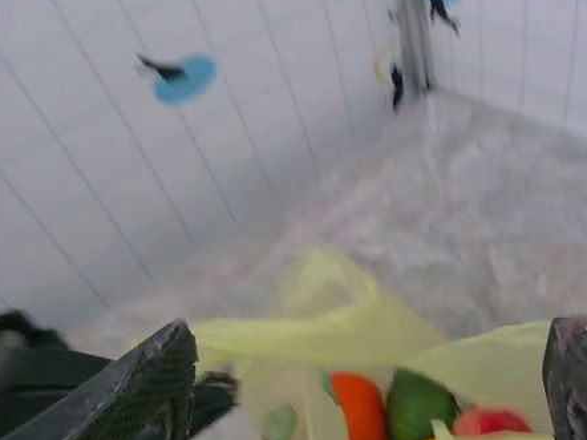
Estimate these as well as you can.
1. Suppose the orange fruit @ x=359, y=396 and the red-and-yellow strawberry-like fruit @ x=477, y=423 swapped positions. From the camera's view, which side of the orange fruit @ x=359, y=396 would the red-and-yellow strawberry-like fruit @ x=477, y=423 sit on, right or left?
left
2. Assuming grippers parked at each side edge of the image and the closer one picks things up, will the right gripper pick up the green fruit @ x=417, y=400?
yes
3. If this photo were mirrored horizontally, which would appear on the right, the orange fruit @ x=359, y=396 or the red-and-yellow strawberry-like fruit @ x=477, y=423?
the orange fruit
